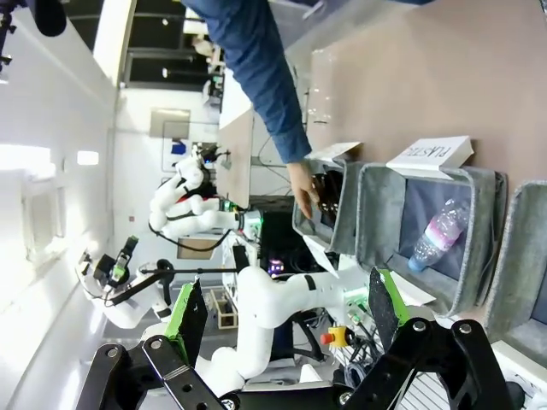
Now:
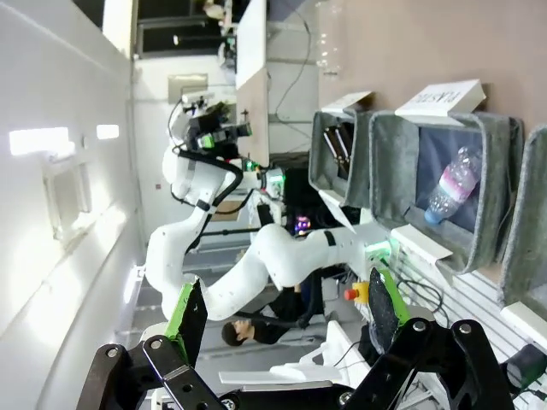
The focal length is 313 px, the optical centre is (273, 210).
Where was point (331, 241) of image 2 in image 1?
[311, 285]
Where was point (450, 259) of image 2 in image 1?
[434, 304]
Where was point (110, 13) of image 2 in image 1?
[102, 37]
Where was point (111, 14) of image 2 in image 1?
[103, 38]
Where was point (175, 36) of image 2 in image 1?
[164, 68]
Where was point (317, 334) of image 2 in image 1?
[286, 377]
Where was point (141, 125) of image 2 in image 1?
[121, 154]
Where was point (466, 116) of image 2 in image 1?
[456, 171]
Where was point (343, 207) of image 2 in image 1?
[327, 253]
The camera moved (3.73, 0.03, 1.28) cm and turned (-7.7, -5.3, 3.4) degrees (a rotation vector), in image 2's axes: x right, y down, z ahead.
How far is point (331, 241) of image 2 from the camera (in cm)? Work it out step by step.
Same point in image 1: (311, 285)
Lens distortion: small
With the camera's turn undone = (311, 285) rotated by (7.7, 5.3, -3.4) degrees = (343, 239)
Disparity in x = 343 - 331 = 12 px
Pixels from centre = 343 - 273 = 70 px
Depth = (focal length · move right - pixels from centre · move ahead) / disparity = (313 · 3.73 - 70 · 1.28) / 12 = (1167.49 - 89.6) / 12 = 1077.89 / 12 = 89.8 cm
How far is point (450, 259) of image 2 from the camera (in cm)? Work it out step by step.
Same point in image 1: (434, 304)
Lens distortion: too large to triangulate
Depth ≈ 42.4 cm
